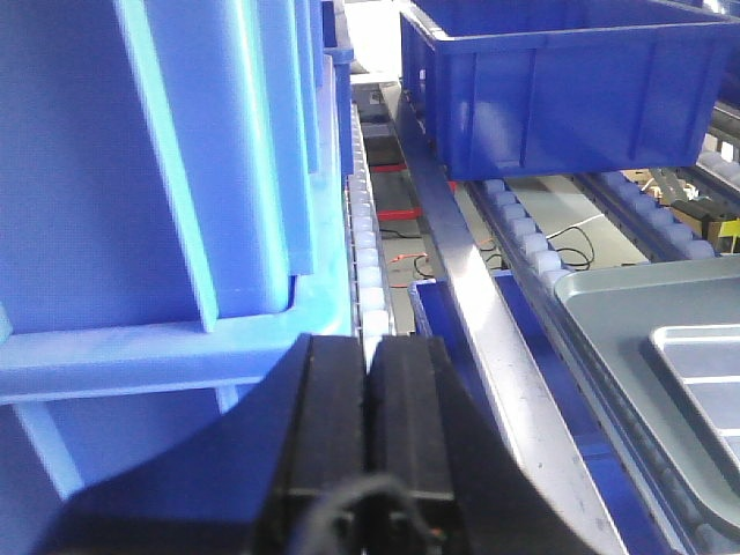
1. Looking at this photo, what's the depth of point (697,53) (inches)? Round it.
23
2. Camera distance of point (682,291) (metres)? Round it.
0.44
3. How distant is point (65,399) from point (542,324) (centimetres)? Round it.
36
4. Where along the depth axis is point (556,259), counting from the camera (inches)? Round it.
20
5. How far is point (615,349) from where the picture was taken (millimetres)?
395
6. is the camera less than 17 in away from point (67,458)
yes
